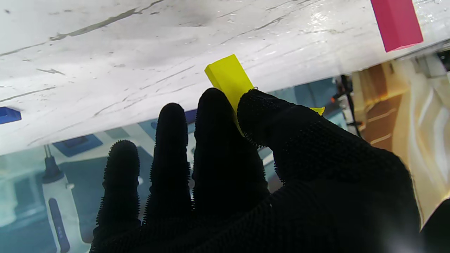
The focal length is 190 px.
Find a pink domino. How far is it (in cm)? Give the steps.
Position in the image: (399, 26)
Opposite edges: (378, 26), (416, 16)
Apparent size = sqrt((416 - 378)**2 + (26 - 16)**2) = 39 px
Physical size ~ 1.8 cm
Distance from the camera = focal length * physical size / apparent size = 190 * 1.8 / 39 = 8.8 cm
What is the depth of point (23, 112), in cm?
14.8
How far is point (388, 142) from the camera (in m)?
1.189
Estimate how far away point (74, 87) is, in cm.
13.3
